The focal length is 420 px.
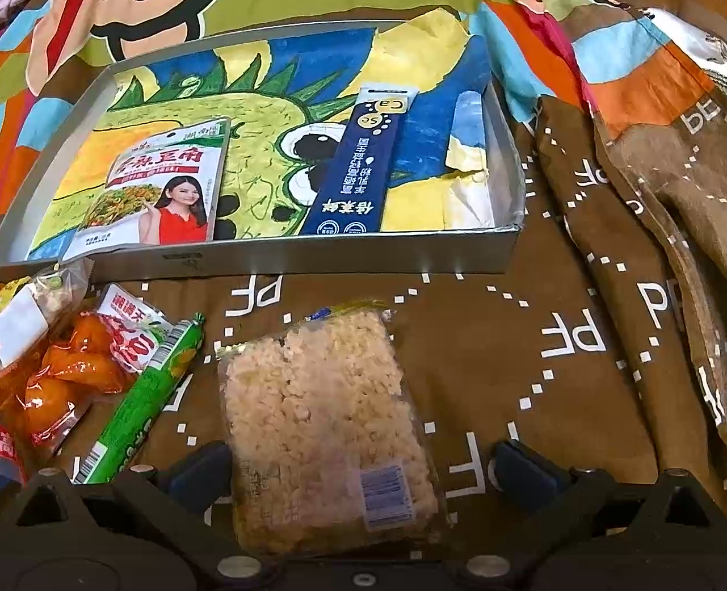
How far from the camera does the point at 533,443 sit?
0.455ft

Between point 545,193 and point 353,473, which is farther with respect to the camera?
point 545,193

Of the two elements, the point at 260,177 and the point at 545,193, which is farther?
the point at 260,177

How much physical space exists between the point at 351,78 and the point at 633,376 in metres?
0.30

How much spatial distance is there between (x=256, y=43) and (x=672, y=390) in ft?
1.33

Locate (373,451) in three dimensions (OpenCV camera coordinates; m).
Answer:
(0.003, 0.051, 0.133)

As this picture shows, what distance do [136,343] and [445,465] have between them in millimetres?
162

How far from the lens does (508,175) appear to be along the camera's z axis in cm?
21.2

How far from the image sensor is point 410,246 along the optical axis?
193mm

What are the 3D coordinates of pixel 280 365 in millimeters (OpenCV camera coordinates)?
(-32, 27, 159)

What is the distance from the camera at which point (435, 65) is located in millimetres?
310

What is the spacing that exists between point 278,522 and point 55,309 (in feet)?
0.57

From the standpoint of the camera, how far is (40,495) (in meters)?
0.06

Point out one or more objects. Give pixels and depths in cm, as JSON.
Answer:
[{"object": "brown blanket", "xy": [576, 314], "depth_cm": 18.0}, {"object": "dark blue sachet", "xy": [360, 167], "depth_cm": 24.8}, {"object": "grey tray", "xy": [303, 260], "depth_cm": 20.8}, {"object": "tofu snack packet", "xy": [162, 184], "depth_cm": 23.9}, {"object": "rice-crisp bar", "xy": [326, 422], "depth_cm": 14.1}]

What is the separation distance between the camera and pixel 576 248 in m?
0.21

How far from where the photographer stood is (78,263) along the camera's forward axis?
0.654 feet

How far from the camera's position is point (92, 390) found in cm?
17.6

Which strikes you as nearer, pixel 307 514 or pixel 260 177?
pixel 307 514
